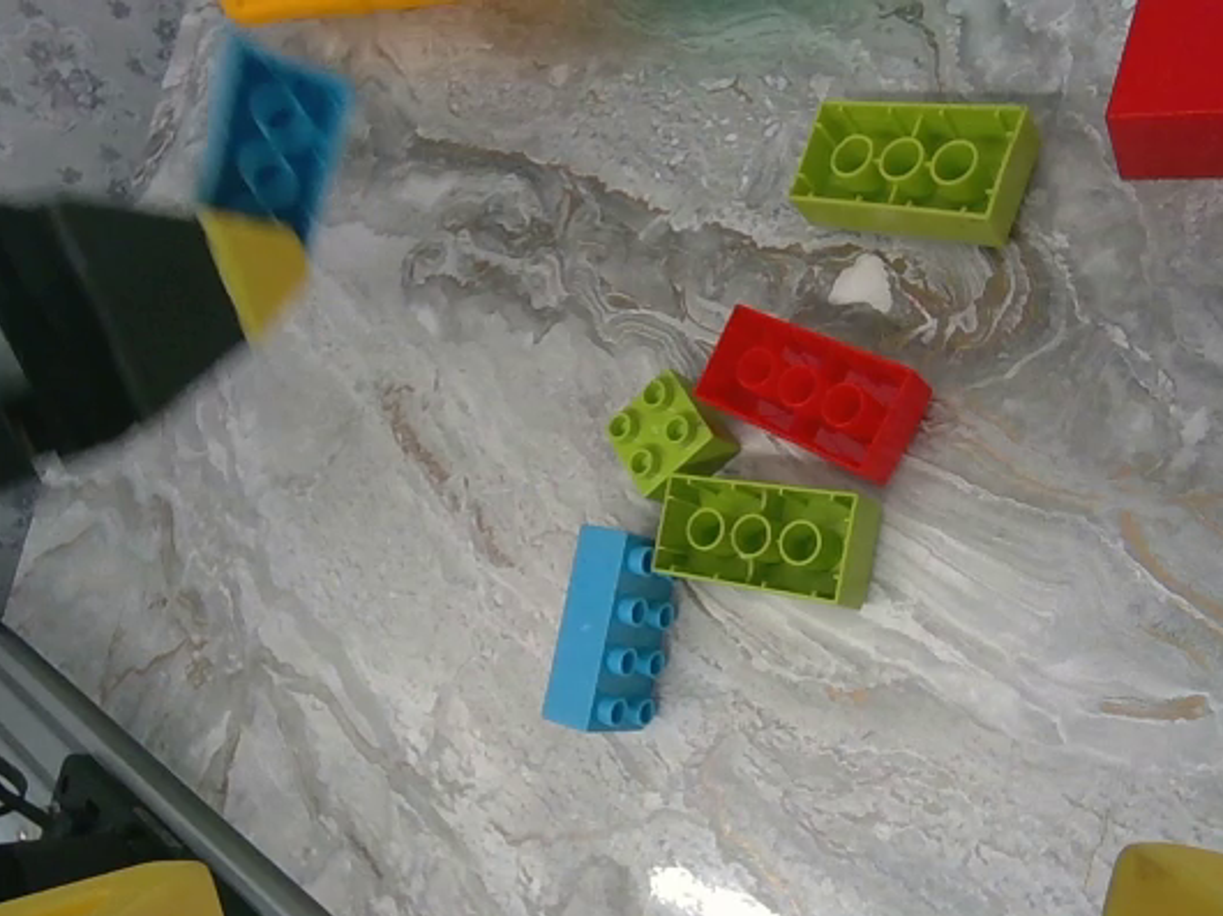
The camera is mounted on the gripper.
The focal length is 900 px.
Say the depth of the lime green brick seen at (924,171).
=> 256 millimetres.
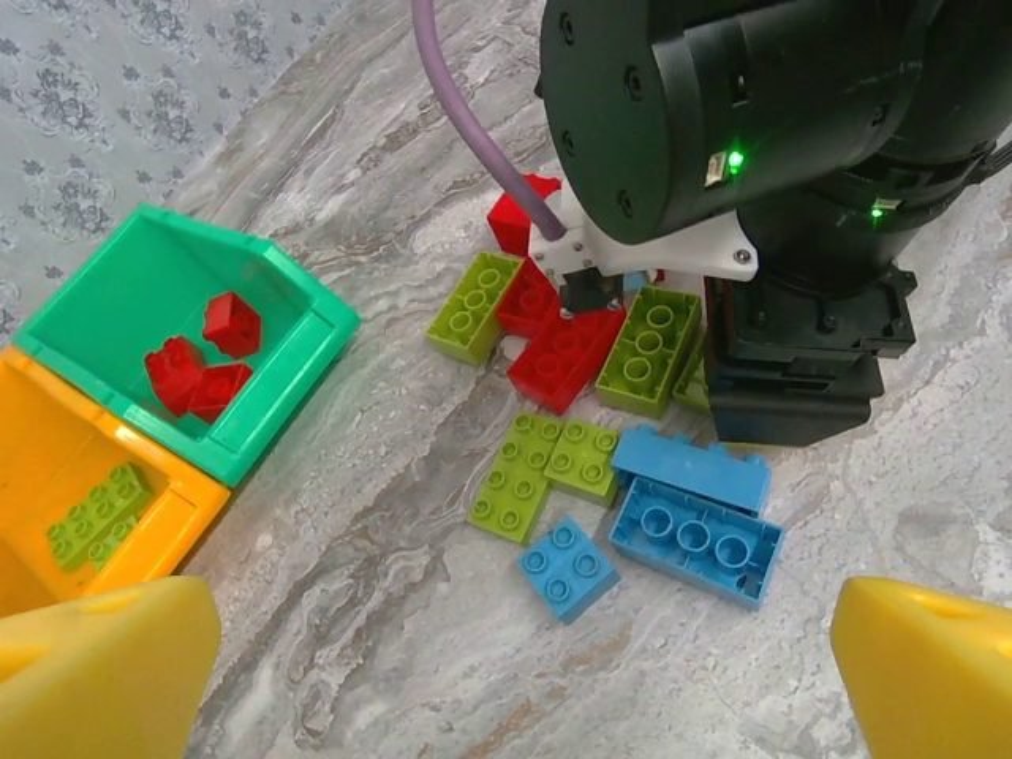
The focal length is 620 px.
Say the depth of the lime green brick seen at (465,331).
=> 348 millimetres.
